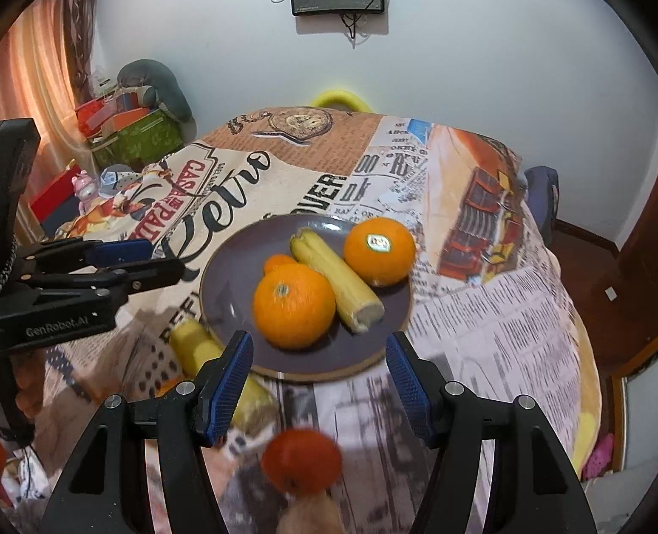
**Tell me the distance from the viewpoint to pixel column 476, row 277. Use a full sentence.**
Measured from the camera, pixel column 476, row 277 is 25.0 centimetres away.

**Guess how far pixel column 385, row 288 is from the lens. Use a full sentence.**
As far as I can tell, pixel column 385, row 288 is 24.3 centimetres from the camera.

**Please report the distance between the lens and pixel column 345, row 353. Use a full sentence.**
The distance from the camera to pixel column 345, row 353 is 19.3 centimetres.

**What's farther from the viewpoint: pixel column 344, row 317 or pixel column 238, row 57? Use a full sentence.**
Of the two, pixel column 344, row 317 and pixel column 238, row 57, the farther is pixel column 238, row 57.

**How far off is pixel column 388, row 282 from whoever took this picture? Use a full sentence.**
Pixel column 388, row 282 lies at roughly 22.6 centimetres from the camera.

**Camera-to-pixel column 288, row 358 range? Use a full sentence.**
Pixel column 288, row 358 has a depth from the camera of 19.0 centimetres.

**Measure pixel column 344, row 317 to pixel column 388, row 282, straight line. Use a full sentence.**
A string stretched from pixel column 344, row 317 to pixel column 388, row 282 would measure 5.3 centimetres.

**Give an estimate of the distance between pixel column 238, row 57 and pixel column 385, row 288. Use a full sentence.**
The vector from pixel column 238, row 57 to pixel column 385, row 288 has a length of 140.2 centimetres.

